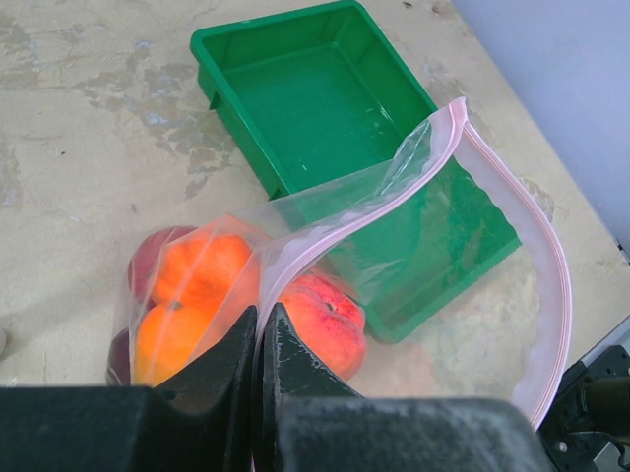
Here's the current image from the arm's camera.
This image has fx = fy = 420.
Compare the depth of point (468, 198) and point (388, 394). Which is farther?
Point (468, 198).
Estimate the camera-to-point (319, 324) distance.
It's about 263 mm away.
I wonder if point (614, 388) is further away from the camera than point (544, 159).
No
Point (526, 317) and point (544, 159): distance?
They're about 275 mm apart.
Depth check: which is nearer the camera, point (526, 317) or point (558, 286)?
point (558, 286)
